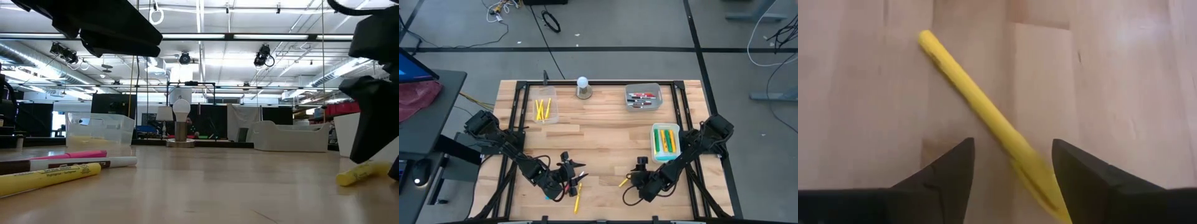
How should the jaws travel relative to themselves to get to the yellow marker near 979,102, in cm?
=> 2.0 centimetres to the left, then 2.2 centimetres up, then 1.0 centimetres forward
